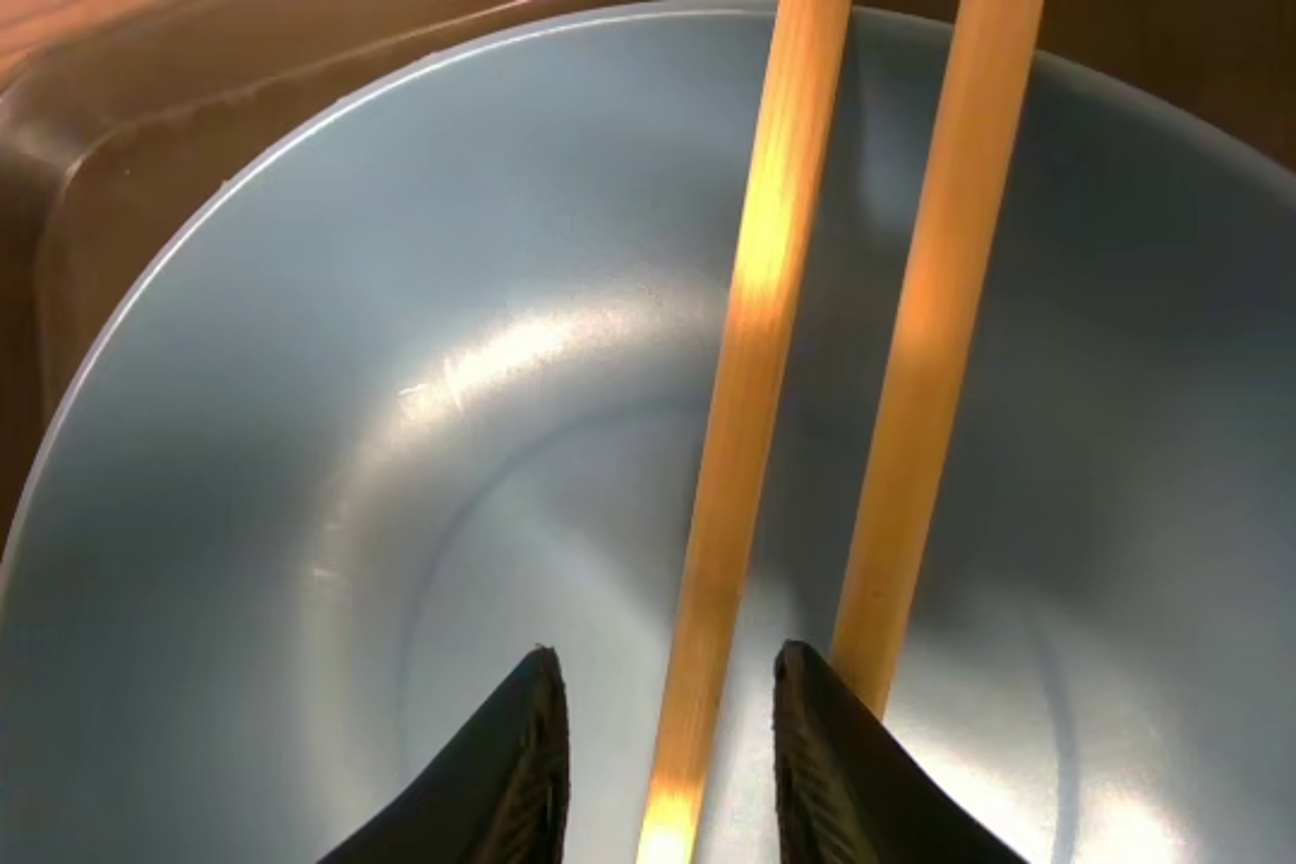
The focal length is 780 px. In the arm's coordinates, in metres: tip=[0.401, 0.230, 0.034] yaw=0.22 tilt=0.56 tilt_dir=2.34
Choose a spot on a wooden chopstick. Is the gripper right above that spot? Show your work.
Wooden chopstick: pixel (987, 61)
Spot straight below the gripper: (670, 695)
Offset right in the picture ≈ 0.038 m
Offset up in the picture ≈ 0.069 m
Picture right, in the arm's axes = (cos(yaw), sin(yaw)) = (cos(0.22), sin(0.22)) = (0.976, 0.218)
Picture up, in the arm's axes = (-sin(yaw), cos(yaw)) = (-0.218, 0.976)
Move = offset right × picture right + offset up × picture up = 0.038 × (0.976, 0.218) + 0.069 × (-0.218, 0.976) = (0.022, 0.076) m
Goal = tip + move = (0.401, 0.230) + (0.022, 0.076) = (0.423, 0.306) m
Distance to move = √(0.022² + 0.076²) = 0.079 m
Lined up (within 0.02 m)? 0.079 ≥ 0.02, so no
